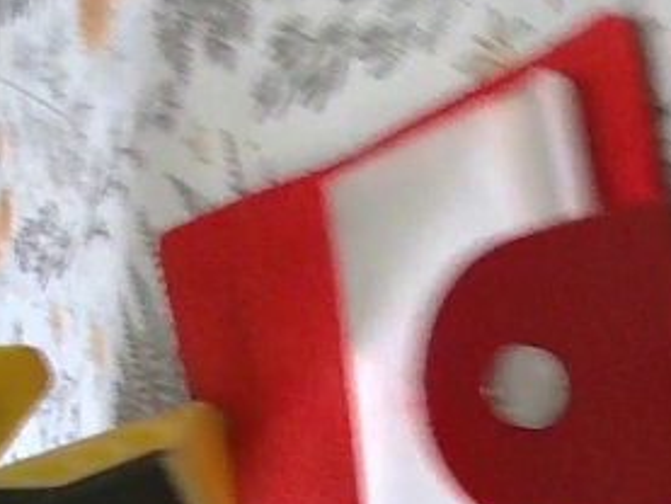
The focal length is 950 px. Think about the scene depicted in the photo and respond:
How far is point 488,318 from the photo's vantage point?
121 mm

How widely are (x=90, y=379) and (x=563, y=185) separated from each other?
0.279 m

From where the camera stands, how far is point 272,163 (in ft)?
0.790

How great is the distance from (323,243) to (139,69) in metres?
0.146

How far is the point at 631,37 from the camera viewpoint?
0.451ft

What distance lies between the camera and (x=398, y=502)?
7.05 inches

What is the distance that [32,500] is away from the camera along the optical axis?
0.185m

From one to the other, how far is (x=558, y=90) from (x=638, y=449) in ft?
0.180

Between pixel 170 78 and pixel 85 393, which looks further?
pixel 85 393

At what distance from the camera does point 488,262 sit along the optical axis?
0.121 meters

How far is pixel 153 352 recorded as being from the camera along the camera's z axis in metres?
0.317

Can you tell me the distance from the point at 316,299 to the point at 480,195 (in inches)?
2.47

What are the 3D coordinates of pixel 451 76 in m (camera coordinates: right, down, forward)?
(0.022, -0.033, 0.178)

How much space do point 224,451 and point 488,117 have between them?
0.121 meters

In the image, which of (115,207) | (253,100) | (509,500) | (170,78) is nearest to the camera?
(509,500)

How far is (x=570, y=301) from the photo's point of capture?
0.123 m

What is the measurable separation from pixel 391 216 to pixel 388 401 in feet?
0.116

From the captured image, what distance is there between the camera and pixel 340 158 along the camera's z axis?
20.6 centimetres

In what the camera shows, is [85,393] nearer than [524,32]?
No

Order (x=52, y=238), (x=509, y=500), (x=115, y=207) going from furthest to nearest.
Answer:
(x=52, y=238) > (x=115, y=207) > (x=509, y=500)

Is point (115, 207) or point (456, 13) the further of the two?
point (115, 207)

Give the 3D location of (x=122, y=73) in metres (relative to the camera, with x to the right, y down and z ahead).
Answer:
(-0.074, -0.062, 0.338)

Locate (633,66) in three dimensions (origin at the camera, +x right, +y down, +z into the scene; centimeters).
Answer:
(4.3, -2.7, 13.6)
